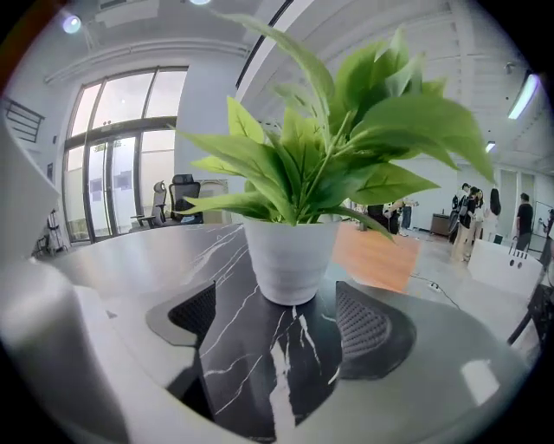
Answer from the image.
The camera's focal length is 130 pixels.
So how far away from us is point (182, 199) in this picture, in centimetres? 180.5 centimetres
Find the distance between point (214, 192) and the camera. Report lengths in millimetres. 2586 millimetres
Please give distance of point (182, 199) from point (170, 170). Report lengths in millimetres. 1299 millimetres
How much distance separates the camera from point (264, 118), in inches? 101.5 inches
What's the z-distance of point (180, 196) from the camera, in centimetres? 179.2 centimetres
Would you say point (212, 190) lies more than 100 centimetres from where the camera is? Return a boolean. true
